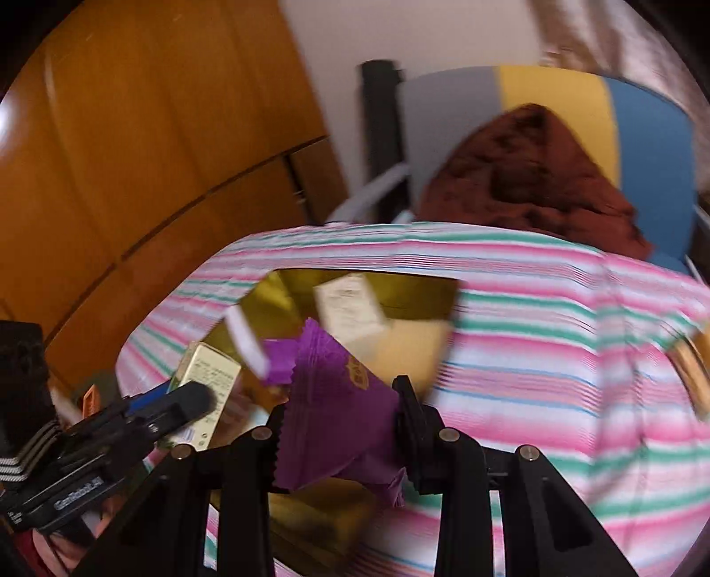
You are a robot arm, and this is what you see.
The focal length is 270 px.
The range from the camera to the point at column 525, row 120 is 504 millimeters.
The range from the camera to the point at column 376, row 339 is 242 millimeters.
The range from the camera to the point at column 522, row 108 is 502 millimeters.
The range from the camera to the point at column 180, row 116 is 586 millimeters.
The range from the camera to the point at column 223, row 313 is 445 millimeters.
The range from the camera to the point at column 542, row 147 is 494 millimeters.
